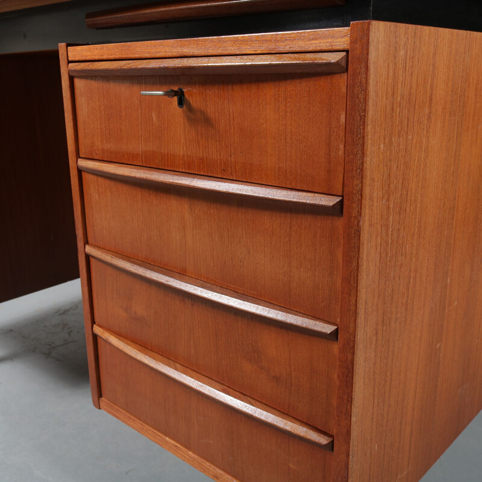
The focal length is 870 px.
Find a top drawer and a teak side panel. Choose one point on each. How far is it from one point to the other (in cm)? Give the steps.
Top drawer: at (220, 117), depth: about 99.4 cm
Teak side panel: at (79, 224), depth: about 125.0 cm
Offset in the image plane: about 23.9 cm
Depth offset = 125.0 - 99.4 = 25.6 cm
Total distance = sqrt(offset in the image plane^2 + depth offset^2) = sqrt(23.9^2 + 25.6^2) = 35.0 cm
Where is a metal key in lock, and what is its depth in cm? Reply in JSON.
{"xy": [169, 94], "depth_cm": 101.9}
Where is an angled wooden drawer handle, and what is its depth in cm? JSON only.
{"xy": [212, 185], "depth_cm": 101.6}
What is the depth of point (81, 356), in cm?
155.7
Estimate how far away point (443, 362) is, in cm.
113.8
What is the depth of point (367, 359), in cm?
96.4
